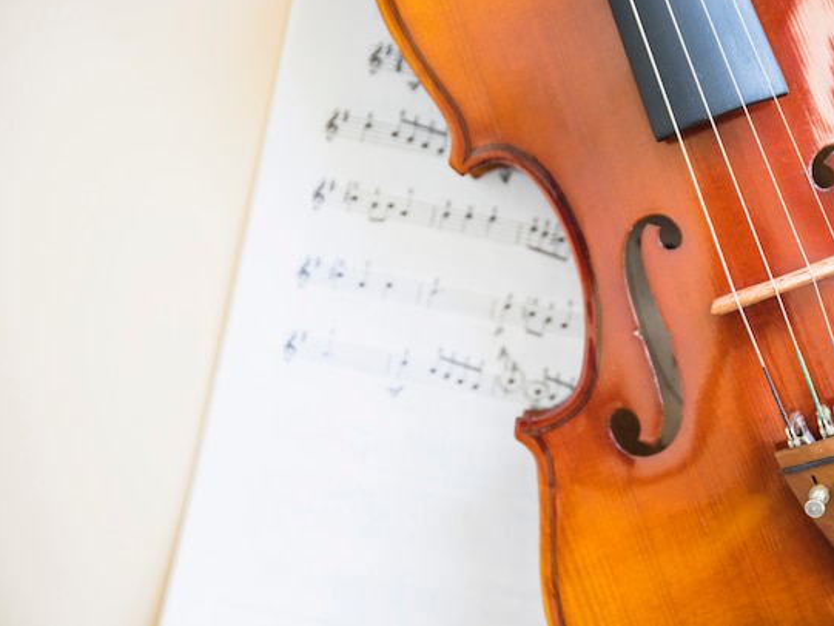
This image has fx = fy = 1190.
The estimated length of the violin f-hole at (652,344) is 6.9 centimetres.
The depth of the violin f-hole at (652,344) is 34.0 centimetres.
